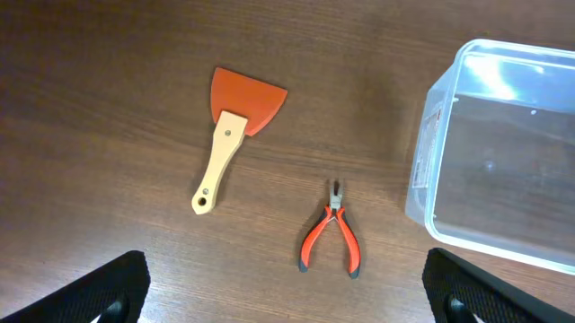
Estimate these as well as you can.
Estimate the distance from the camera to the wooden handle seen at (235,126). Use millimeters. 357
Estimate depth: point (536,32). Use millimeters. 354
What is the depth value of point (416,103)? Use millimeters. 358
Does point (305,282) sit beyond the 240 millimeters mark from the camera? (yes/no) Yes.
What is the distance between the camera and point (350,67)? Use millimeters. 368
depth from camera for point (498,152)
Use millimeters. 344
